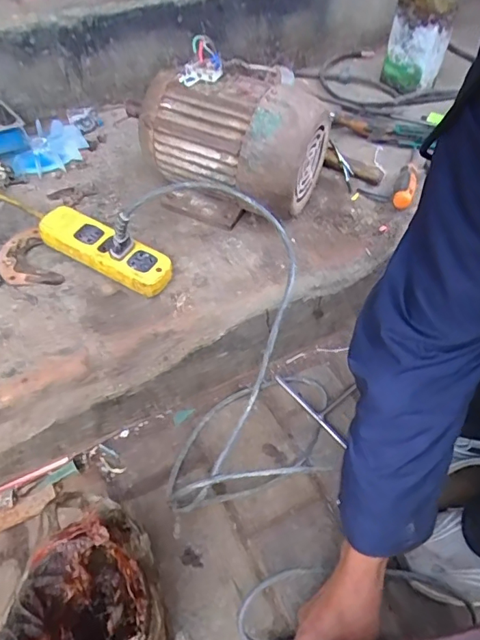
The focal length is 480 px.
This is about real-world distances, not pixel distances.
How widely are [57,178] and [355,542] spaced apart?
2.234ft

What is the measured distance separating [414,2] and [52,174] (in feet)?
2.450

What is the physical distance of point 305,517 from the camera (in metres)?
0.636

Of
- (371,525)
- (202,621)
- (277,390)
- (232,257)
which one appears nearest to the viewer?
(371,525)

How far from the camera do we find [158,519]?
619 millimetres

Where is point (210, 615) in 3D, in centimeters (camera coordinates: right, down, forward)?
(-3.4, 34.1, 55.6)

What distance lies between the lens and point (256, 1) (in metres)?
0.893

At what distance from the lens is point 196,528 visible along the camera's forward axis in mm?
616

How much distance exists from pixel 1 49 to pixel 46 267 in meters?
0.444

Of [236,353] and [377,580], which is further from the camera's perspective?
[236,353]

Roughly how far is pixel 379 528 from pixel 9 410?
42.6 centimetres

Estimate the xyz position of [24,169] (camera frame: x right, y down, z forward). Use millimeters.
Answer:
(-353, -246, 787)

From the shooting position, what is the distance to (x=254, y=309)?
0.656 m

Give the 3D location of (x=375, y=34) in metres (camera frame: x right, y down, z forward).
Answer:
(0.307, -0.648, 1.092)

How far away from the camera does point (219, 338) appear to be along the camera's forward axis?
648mm

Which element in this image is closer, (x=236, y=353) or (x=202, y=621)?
(x=202, y=621)

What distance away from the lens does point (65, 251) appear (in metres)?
0.655

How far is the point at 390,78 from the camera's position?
101.6 cm

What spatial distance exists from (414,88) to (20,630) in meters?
1.074

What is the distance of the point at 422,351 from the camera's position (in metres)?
0.362

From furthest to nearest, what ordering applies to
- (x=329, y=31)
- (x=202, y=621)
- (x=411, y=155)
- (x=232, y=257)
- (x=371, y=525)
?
(x=329, y=31) > (x=411, y=155) > (x=232, y=257) > (x=202, y=621) > (x=371, y=525)

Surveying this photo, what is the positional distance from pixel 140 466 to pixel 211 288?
26.3 centimetres

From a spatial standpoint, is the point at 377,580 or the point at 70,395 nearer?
the point at 377,580
